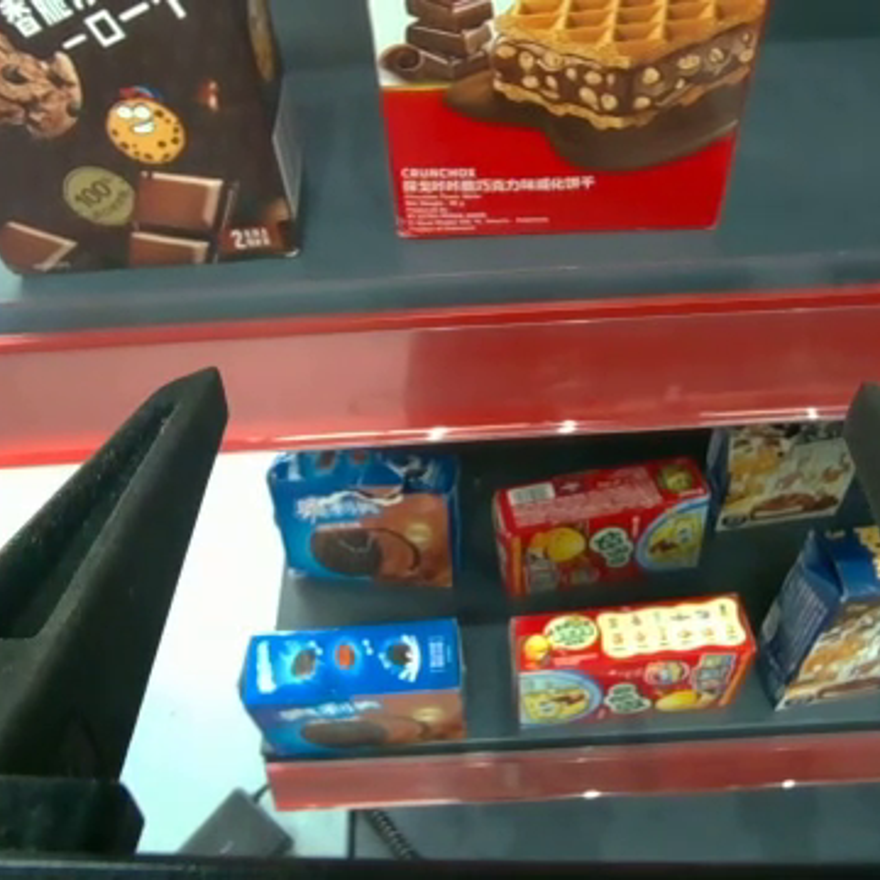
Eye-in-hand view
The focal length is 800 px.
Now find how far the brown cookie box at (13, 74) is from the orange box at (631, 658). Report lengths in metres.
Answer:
The straight-line distance between the orange box at (631, 658) and the brown cookie box at (13, 74) is 0.411 m.
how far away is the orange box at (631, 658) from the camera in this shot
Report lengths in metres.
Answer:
The range from the camera to the orange box at (631, 658) is 0.474 m.
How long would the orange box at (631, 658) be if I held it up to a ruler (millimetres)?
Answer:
The object referred to as the orange box at (631, 658) is roughly 141 mm long.
